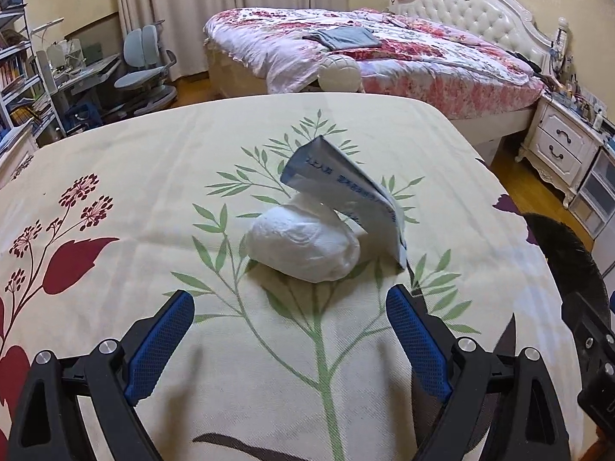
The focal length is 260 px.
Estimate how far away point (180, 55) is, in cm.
213.5
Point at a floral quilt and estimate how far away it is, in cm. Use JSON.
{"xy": [447, 68], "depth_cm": 62.0}
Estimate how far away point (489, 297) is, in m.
0.13
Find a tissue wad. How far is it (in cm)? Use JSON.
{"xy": [298, 238], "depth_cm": 11.9}
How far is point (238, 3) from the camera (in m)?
1.95
